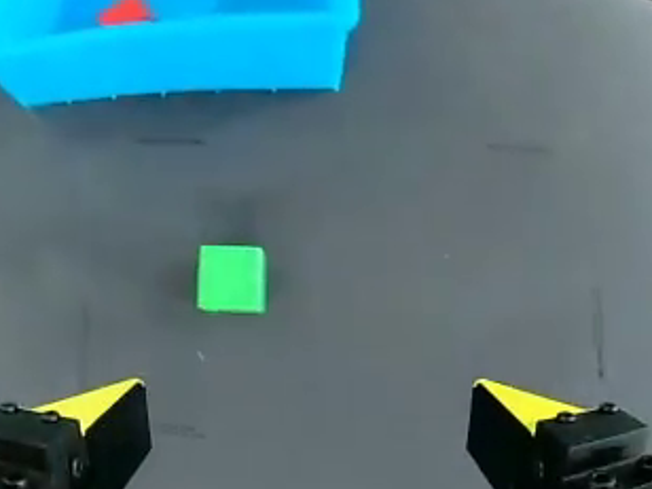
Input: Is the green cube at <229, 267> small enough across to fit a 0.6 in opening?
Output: no
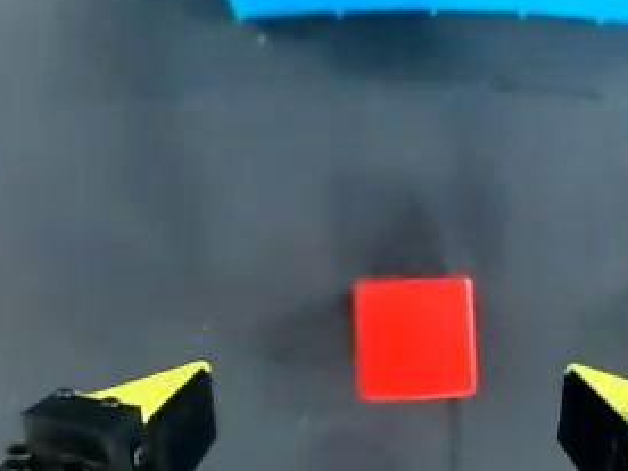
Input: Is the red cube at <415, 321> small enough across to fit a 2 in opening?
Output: yes
